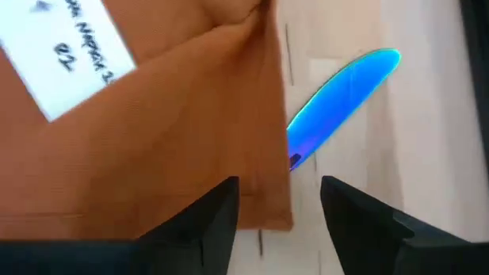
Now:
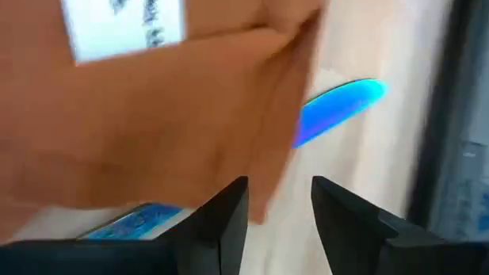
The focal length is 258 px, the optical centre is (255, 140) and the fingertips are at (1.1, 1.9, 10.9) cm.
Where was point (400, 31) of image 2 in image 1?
out of view
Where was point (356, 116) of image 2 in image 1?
[374, 94]
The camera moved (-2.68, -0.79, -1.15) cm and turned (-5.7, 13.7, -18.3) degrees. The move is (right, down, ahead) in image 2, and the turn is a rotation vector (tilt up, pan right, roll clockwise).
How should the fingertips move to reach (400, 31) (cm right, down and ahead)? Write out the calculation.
In image 1: out of view, so can't triangulate
Depth: about 17.7 cm
Right of the camera: about 10.1 cm
Down from the camera: about -7.6 cm
Offset = (right, down, depth) - fingertips = (10.1, -7.6, 17.7) - (1.1, 1.9, 10.9) = (9.0, -9.5, 6.8) cm
Would closing now pinch that exact spot? no
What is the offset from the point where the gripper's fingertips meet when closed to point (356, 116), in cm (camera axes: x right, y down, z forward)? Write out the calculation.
In image 1: (374, 94)
Lens distortion: small
With the camera's turn undone = (374, 94) rotated by (5.7, -13.7, 18.3) degrees = (319, 100)
Parallax in x = 319 - 356 = -37 px
Pixels from centre = 319 - 255 = 64 px
Depth = (focal length * move right - pixels from centre * move ahead) / parallax = (258 * (-2.68) - 64 * (-1.15)) / (-37) = (-691.44 - (-73.6)) / (-37) = -617.84 / (-37) = 16.7 cm
Right of the camera = (x - centre x) * depth / focal length = (356 - 255) * 16.7 / 258 = 6.5 cm
Down from the camera = (y - centre y) * depth / focal length = (116 - 140) * 16.7 / 258 = -1.6 cm
Offset = (right, down, depth) - fingertips = (6.5, -1.6, 16.7) - (1.1, 1.9, 10.9) = (5.4, -3.5, 5.8) cm
Would closing now pinch that exact spot? no
